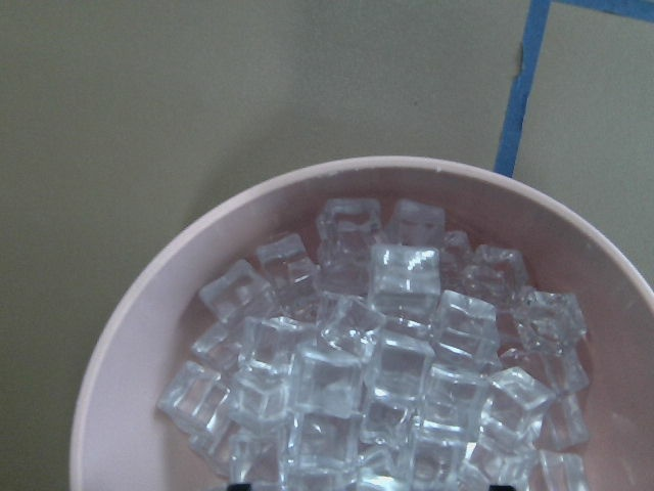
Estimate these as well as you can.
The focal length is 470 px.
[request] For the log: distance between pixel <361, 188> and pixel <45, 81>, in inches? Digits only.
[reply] 7.1
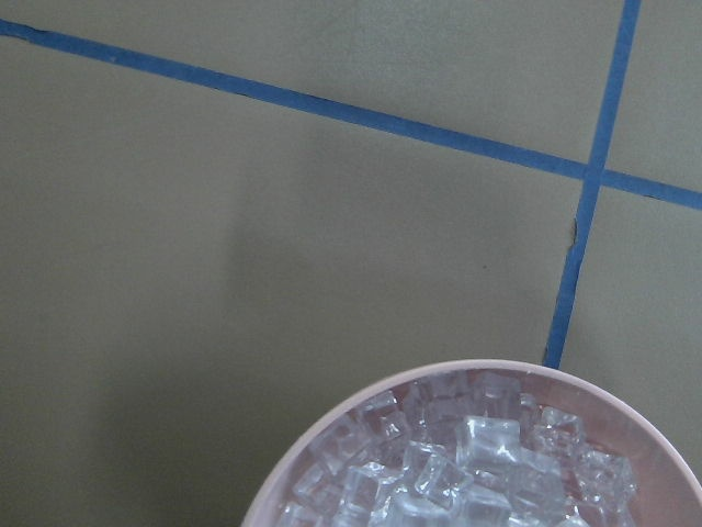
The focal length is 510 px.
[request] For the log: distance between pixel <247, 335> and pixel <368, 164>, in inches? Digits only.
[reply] 4.8
